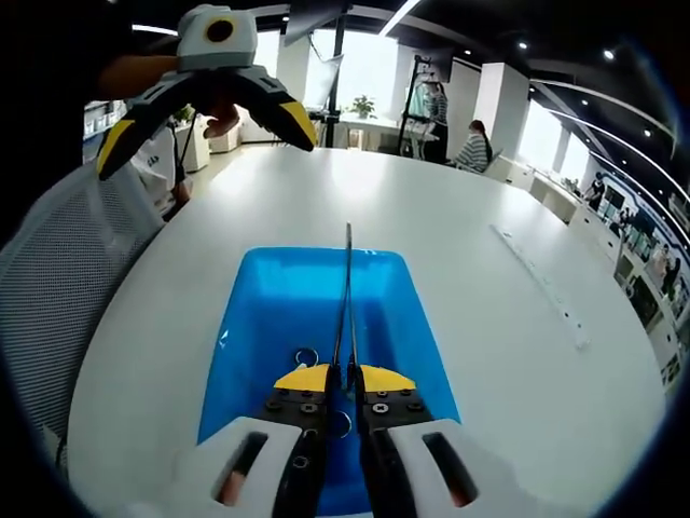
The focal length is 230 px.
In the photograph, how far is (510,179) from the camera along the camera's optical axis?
2.718m

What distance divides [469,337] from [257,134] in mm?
4803

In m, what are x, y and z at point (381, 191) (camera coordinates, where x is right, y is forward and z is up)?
(0.065, 0.423, 0.140)

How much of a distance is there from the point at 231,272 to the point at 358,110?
3.239m

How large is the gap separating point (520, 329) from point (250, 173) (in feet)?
1.813

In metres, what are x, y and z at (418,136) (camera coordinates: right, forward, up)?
(0.683, 1.870, 1.220)

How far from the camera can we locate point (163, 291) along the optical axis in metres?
0.177

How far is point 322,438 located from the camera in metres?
0.054

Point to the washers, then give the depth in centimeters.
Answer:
(307, 357), 15.4 centimeters

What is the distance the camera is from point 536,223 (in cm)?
46.9

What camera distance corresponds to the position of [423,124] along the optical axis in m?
1.802

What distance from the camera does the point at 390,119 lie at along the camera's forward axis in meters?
3.262

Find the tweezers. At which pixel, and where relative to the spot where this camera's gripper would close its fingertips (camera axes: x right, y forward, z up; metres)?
[347,292], offset (-0.004, 0.067, 0.037)

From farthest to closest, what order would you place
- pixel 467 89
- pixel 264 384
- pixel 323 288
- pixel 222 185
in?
pixel 467 89 → pixel 222 185 → pixel 323 288 → pixel 264 384

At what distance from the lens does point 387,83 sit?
286.6 centimetres

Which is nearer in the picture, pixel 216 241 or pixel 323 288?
pixel 323 288

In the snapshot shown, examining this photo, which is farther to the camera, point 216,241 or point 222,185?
point 222,185

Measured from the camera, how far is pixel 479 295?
0.230m

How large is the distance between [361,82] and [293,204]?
3.804 m
